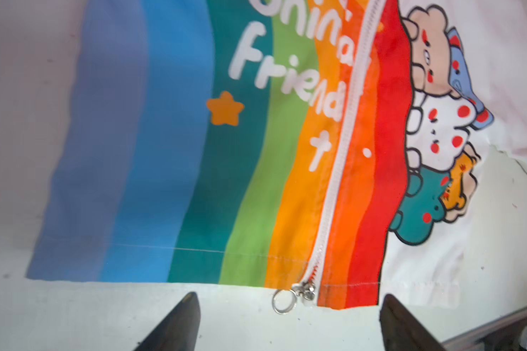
<question>How distant is the white plastic zipper from the gripper fingertips?
A. 5 centimeters
B. 11 centimeters</question>
<answer>B</answer>
